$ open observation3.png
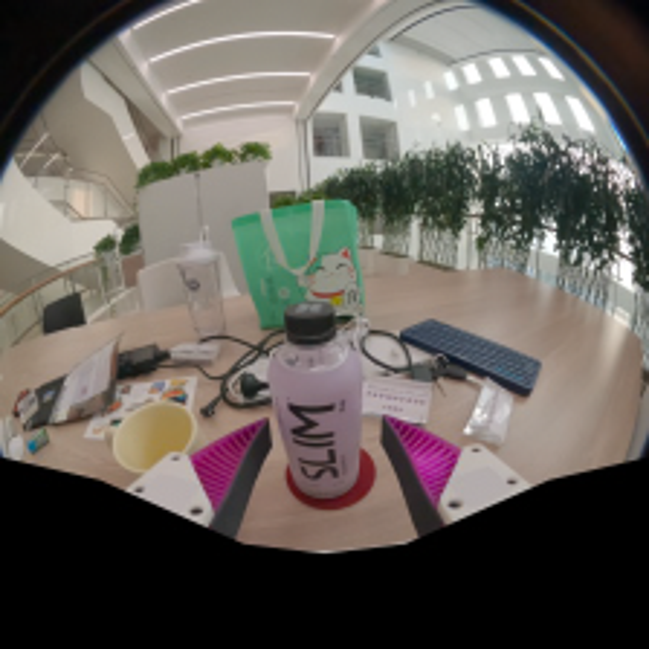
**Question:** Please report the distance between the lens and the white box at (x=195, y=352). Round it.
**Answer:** Depth: 43 centimeters.

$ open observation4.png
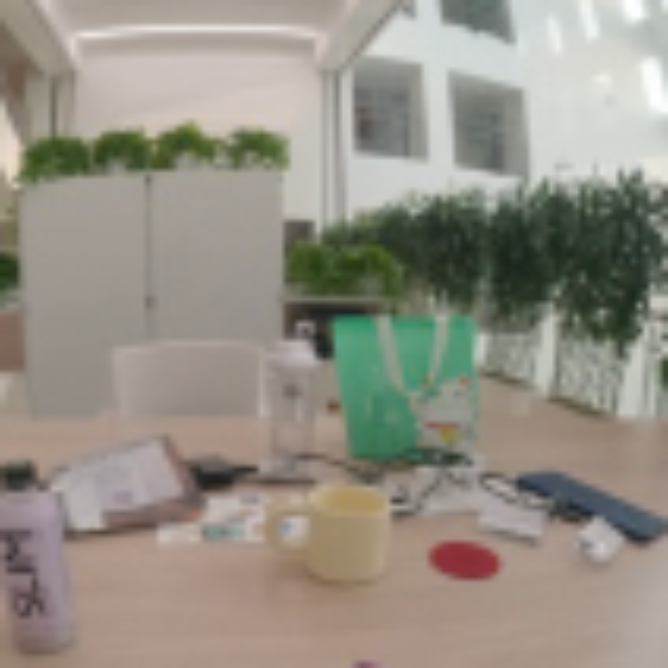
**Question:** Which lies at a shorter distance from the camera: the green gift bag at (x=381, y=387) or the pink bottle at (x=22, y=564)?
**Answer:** Looks like the pink bottle.

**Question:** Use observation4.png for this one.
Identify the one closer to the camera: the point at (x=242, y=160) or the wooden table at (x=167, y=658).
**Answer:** The nearer one is the wooden table at (x=167, y=658).

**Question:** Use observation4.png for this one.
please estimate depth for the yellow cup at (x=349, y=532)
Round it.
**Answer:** Approximately 55 centimeters.

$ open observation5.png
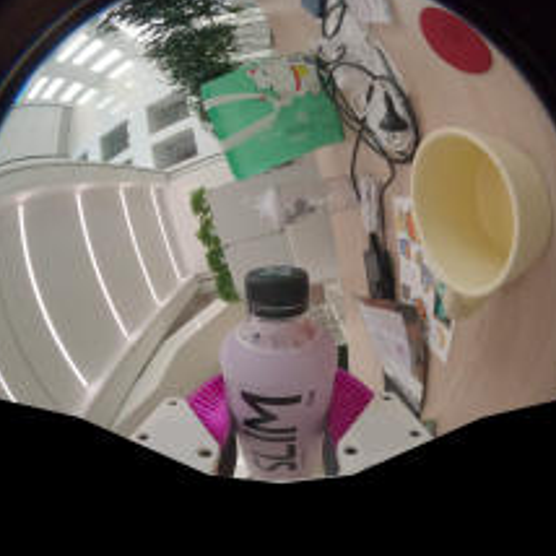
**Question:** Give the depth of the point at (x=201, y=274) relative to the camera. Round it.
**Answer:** I'd say 745 centimeters.

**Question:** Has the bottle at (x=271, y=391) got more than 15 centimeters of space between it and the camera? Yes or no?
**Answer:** No.

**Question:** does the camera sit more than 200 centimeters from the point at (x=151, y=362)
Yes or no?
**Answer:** Yes.

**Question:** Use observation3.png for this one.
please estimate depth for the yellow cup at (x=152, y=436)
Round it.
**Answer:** It's roughly 19 centimeters from the lens.

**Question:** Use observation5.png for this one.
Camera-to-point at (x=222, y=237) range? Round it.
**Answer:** Around 289 centimeters.

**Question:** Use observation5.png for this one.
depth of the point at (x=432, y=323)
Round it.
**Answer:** Maybe 26 centimeters.

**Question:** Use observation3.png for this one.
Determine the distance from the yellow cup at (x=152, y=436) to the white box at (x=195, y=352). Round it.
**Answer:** Somewhere around 26 centimeters.

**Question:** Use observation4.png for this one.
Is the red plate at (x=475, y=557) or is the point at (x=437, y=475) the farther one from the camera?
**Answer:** That would be the point at (x=437, y=475).

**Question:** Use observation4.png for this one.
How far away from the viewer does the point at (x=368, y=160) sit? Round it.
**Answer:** Approximately 689 centimeters.

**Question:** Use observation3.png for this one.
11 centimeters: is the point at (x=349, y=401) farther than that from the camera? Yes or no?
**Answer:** Yes.

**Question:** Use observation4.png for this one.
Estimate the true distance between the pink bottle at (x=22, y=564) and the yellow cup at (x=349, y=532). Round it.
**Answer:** They're about 33 centimeters apart.

